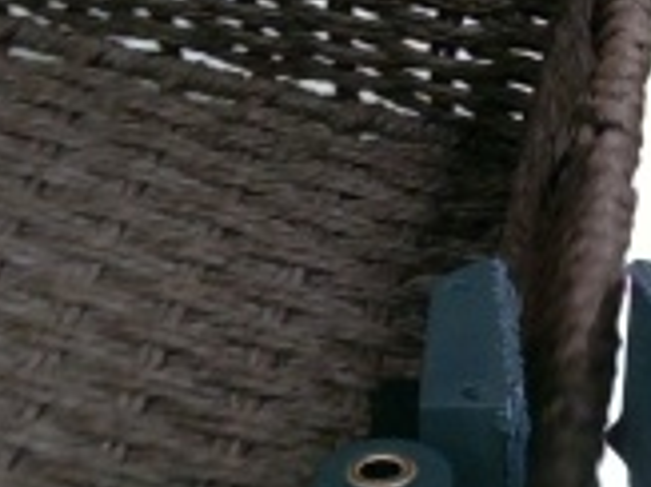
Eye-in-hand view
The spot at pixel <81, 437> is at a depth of 0.206 metres.
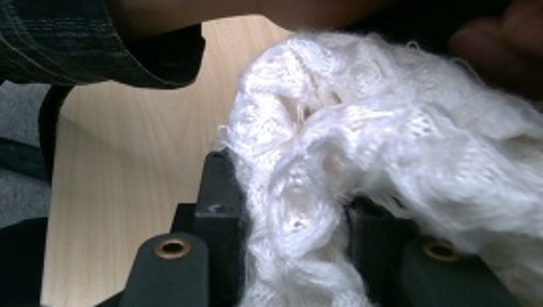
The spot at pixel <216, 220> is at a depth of 0.074 metres.
